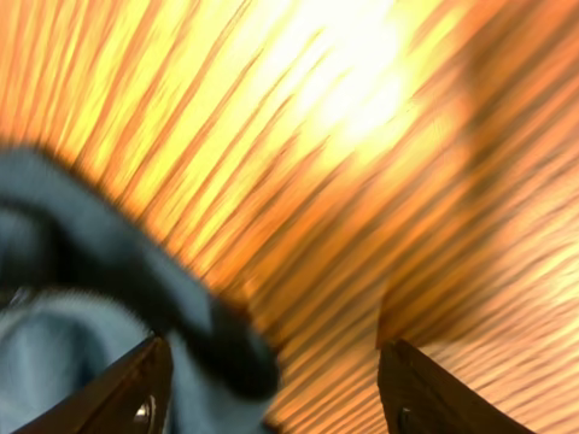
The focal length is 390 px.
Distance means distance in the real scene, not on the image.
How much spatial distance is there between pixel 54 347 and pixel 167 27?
0.325 ft

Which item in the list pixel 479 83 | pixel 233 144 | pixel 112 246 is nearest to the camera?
pixel 479 83

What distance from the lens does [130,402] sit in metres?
0.07

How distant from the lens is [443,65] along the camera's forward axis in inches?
2.98

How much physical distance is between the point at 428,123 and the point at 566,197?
0.097 feet

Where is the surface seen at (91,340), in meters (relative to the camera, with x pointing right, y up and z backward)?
(-0.062, -0.039, -0.119)

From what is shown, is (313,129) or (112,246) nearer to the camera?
(313,129)

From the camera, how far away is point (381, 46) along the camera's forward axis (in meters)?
0.08

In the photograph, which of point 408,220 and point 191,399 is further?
point 191,399

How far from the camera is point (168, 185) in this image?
0.347ft

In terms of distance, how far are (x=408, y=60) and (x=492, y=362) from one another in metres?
0.07

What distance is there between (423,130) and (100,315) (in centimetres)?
10.0

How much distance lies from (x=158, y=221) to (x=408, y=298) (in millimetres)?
71

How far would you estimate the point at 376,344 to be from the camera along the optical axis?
0.10 meters

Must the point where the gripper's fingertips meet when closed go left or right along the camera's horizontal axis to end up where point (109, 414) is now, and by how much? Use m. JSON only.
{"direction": "left", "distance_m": 0.025}

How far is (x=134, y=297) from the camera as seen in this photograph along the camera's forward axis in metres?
0.12

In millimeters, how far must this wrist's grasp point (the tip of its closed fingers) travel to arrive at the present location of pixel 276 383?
28

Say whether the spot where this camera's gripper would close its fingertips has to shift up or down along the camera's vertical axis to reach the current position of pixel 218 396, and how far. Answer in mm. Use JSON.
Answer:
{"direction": "down", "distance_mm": 21}

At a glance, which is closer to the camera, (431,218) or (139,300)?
(431,218)

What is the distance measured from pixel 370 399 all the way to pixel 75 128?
0.373ft

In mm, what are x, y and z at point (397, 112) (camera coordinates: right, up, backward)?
(22, 21, -81)

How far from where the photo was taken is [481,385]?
0.10 m

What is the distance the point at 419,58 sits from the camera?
7.6cm

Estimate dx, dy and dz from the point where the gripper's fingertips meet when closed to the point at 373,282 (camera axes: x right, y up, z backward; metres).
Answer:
(0.024, 0.018, -0.002)

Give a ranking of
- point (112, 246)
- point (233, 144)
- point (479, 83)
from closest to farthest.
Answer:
point (479, 83) → point (233, 144) → point (112, 246)

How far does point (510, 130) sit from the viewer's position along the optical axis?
2.99 inches

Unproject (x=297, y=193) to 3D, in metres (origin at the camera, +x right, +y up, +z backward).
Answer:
(0.002, 0.006, -0.095)
